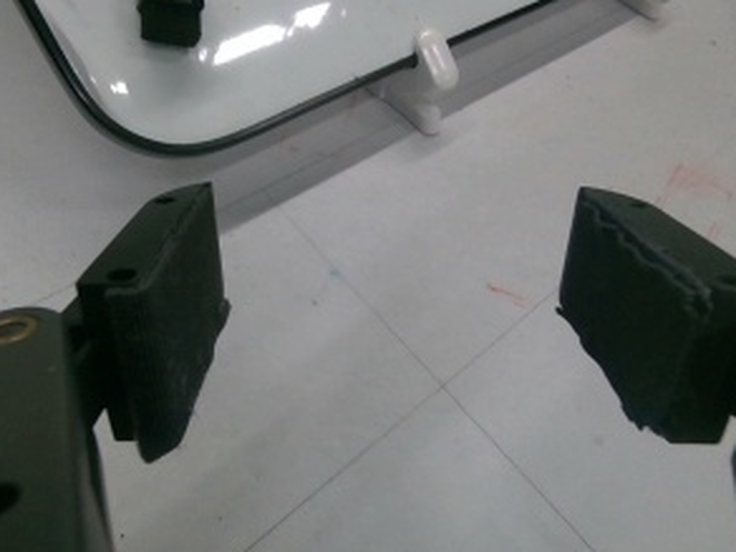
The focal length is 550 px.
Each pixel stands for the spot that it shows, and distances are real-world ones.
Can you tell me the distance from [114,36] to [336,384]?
113mm

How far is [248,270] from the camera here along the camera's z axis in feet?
0.572

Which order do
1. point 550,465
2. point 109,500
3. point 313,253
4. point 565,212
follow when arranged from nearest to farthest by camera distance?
point 109,500, point 550,465, point 313,253, point 565,212

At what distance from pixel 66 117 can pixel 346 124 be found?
10.4cm

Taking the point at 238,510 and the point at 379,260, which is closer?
the point at 238,510

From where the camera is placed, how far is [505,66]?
0.254m

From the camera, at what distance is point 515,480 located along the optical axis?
0.150 m

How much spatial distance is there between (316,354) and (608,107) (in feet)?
0.596

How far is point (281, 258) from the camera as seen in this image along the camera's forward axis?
17.9cm

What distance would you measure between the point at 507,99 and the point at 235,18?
0.128 metres

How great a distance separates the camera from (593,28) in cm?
28.3

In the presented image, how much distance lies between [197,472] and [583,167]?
18.3 centimetres

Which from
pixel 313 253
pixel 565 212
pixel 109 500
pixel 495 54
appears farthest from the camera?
pixel 495 54

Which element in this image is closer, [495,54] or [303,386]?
[303,386]

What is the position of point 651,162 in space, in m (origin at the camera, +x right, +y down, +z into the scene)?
(0.120, -0.048, 0.232)

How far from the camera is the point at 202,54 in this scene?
0.157 metres

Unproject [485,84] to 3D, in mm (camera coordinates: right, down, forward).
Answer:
(52, -85, 244)

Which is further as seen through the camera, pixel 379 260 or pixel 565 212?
pixel 565 212

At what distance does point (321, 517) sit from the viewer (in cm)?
13.8

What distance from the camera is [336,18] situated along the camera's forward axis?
0.179m

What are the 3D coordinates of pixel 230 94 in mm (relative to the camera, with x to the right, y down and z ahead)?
(-41, -54, 162)

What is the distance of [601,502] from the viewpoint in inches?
5.90

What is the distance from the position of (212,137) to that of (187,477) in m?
0.095
